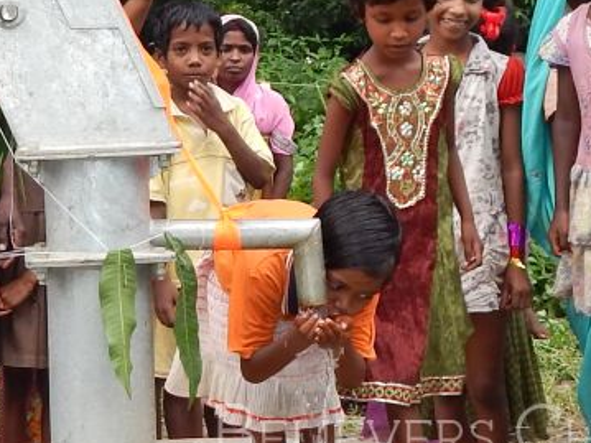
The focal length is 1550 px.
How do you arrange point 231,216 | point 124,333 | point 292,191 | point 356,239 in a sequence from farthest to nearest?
point 292,191 → point 356,239 → point 231,216 → point 124,333

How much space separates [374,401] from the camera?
3482 mm

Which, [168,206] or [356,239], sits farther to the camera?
[168,206]

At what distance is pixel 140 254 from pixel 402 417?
1407 mm

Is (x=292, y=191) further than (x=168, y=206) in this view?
Yes

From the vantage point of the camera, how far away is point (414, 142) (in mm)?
3561

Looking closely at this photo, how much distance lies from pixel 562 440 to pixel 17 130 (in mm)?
3598

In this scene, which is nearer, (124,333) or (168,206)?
(124,333)

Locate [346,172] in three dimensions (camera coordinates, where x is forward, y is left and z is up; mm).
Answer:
(3652, -120, 117)

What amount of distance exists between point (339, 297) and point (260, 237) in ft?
2.42

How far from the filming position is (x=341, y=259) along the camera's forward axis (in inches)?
115

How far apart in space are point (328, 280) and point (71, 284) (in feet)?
2.92

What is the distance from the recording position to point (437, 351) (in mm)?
3582

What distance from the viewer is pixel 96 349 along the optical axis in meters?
2.20

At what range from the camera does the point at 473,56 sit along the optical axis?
406cm

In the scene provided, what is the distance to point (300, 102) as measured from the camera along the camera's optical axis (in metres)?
8.51

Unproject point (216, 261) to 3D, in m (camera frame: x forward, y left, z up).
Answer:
(3.32, 0.17, -0.08)

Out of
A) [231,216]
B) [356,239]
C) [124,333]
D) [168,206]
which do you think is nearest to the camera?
[124,333]

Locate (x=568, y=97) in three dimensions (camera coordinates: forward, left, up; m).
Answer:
(3.47, -0.61, 0.28)

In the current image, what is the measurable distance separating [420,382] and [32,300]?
1288mm

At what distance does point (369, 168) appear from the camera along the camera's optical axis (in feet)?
11.8

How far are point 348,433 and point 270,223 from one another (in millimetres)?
3324

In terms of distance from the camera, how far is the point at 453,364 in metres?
3.59
